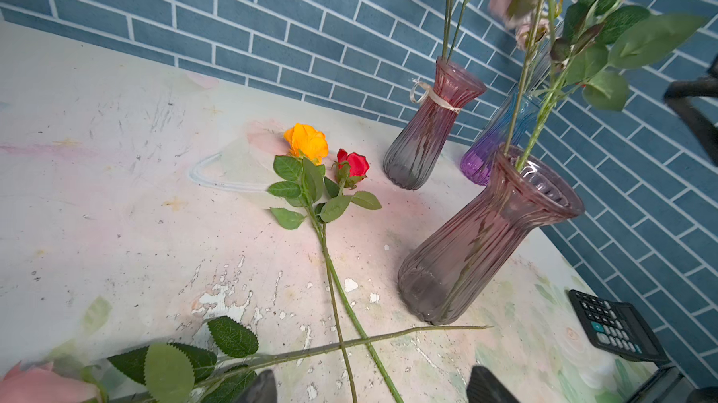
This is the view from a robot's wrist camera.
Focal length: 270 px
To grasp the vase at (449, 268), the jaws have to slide right.
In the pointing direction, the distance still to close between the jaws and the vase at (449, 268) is 8 inches.
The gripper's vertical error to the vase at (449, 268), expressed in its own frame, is 4 inches down.
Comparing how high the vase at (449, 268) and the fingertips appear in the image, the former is higher.
